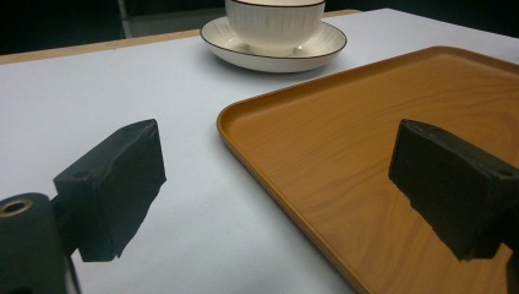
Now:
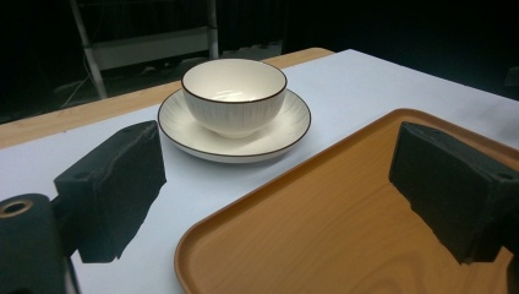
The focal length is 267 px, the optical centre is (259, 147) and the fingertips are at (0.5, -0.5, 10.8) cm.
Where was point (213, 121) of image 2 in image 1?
[254, 30]
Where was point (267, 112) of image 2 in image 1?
[305, 22]
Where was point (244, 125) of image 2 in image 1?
[283, 34]
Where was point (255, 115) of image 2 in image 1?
[294, 23]
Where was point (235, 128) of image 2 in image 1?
[275, 37]
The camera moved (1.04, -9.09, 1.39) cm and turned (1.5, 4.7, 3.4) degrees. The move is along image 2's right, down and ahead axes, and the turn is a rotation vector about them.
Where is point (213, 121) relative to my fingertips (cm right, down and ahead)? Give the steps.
Same point in image 1: (254, 30)
Lens distortion: small
Without the rotation = (254, 30) rotated by (-1.5, -4.7, -3.4) degrees = (225, 39)
Disparity in y = 39 − 121 = -82 px
Pixels from centre = 39 − 147 = -108 px
Depth = (focal length × move down − pixels from centre × move ahead) ÷ disparity = (267 × (-9.09) − (-108) × 1.39) ÷ (-82) = (-2427.03 − (-150.12)) ÷ (-82) = -2276.91 ÷ (-82) = 27.8 cm
Right of the camera = (x − centre x) × depth ÷ focal length = (213 − 259) × 27.8 ÷ 267 = -4.8 cm
Down from the camera = (y − centre y) × depth ÷ focal length = (121 − 147) × 27.8 ÷ 267 = -2.7 cm
Offset = (right, down, depth) − fingertips = (-4.8, -2.7, 27.8) − (0.5, -0.5, 10.8) = (-5.3, -2.2, 17.0) cm
Between the fingers? no
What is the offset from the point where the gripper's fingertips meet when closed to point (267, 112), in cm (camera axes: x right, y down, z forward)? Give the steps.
Same point in image 1: (305, 22)
Lens distortion: small
Without the rotation = (305, 22) rotated by (-1.5, -4.7, -3.4) degrees = (275, 30)
Disparity in y = 30 − 112 = -82 px
Pixels from centre = 30 − 147 = -117 px
Depth = (focal length × move down − pixels from centre × move ahead) ÷ disparity = (267 × (-9.09) − (-117) × 1.39) ÷ (-82) = (-2427.03 − (-162.63)) ÷ (-82) = -2264.4 ÷ (-82) = 27.6 cm
Right of the camera = (x − centre x) × depth ÷ focal length = (267 − 259) × 27.6 ÷ 267 = 0.8 cm
Down from the camera = (y − centre y) × depth ÷ focal length = (112 − 147) × 27.6 ÷ 267 = -3.6 cm
Offset = (right, down, depth) − fingertips = (0.8, -3.6, 27.6) − (0.5, -0.5, 10.8) = (0.3, -3.1, 16.8) cm
Between the fingers? no
